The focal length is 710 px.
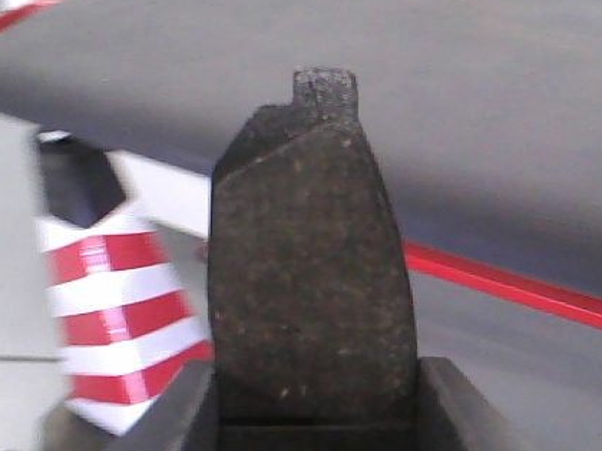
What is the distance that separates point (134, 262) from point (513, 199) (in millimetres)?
739

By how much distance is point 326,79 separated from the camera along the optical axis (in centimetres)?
13.5

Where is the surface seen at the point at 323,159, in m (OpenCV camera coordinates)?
(0.004, -0.011, 0.115)

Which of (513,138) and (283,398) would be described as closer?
(283,398)

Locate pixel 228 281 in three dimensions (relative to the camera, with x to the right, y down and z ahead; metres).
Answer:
(-0.012, 0.009, 0.119)

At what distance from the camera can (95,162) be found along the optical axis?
103.8cm

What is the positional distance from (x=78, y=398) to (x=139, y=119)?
2.462 feet

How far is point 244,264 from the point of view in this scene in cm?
11.9

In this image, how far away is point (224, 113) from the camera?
73.0cm

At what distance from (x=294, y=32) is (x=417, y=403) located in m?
0.780

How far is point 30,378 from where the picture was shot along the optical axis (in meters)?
1.553

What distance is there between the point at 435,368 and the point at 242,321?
33 millimetres

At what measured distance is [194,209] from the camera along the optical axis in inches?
66.77

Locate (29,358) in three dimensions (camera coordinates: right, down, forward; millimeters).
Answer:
(-608, 299, 1599)

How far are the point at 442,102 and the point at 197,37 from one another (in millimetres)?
344

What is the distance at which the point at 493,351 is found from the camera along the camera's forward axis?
154.0 cm

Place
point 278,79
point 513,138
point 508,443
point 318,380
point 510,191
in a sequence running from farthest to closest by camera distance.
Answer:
1. point 278,79
2. point 513,138
3. point 510,191
4. point 318,380
5. point 508,443

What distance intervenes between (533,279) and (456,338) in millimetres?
1064

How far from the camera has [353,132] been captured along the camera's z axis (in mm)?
115

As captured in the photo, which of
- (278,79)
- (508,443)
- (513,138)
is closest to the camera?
(508,443)

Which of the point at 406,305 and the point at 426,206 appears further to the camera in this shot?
the point at 426,206

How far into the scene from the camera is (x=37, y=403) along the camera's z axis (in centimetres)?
149.5
